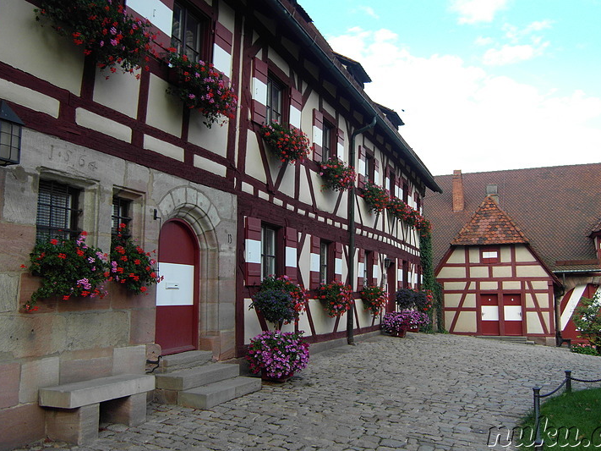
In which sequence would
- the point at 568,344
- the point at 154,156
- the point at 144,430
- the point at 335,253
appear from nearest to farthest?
the point at 144,430 < the point at 154,156 < the point at 335,253 < the point at 568,344

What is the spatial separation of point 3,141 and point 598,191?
2875cm

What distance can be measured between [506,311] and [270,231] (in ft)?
55.1

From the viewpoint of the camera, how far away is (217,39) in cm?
780

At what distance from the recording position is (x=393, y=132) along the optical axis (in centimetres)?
1461

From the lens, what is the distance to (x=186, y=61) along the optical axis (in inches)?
266

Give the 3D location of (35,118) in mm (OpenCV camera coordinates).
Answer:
(-2277, -917, 5040)

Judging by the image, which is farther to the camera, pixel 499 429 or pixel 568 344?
pixel 568 344

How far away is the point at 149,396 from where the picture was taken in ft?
20.6

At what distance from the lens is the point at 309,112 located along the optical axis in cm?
1098

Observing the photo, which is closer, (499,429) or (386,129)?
(499,429)

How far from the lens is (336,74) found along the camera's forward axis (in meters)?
10.8

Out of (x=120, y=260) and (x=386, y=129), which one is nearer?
(x=120, y=260)

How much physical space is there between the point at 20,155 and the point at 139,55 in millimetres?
1583

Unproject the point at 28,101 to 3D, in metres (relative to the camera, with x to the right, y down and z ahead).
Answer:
(-2.32, -1.06, 5.00)

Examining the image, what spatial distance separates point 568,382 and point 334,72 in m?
6.40

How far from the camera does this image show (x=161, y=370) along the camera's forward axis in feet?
21.3

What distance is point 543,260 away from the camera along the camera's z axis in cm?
2531

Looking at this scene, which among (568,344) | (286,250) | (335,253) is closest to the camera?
(286,250)

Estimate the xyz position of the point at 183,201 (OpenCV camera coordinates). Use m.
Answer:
(-1.40, -0.28, 7.02)

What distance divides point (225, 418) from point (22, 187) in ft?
9.37

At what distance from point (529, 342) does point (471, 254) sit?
13.5ft

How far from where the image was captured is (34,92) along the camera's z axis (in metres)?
5.05
